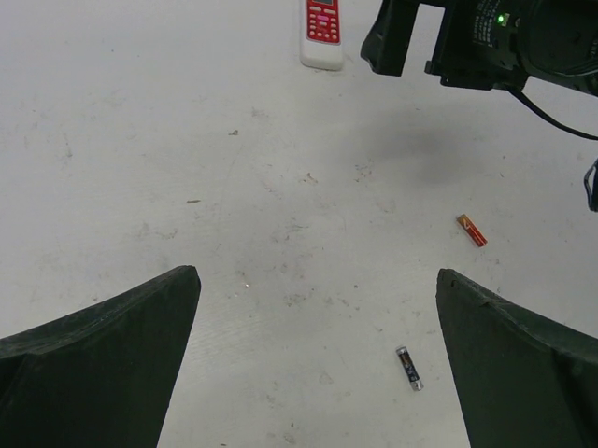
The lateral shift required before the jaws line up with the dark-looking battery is 0.077m to the right.
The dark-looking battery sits 0.401m from the camera.
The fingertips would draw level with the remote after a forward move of 0.411m.
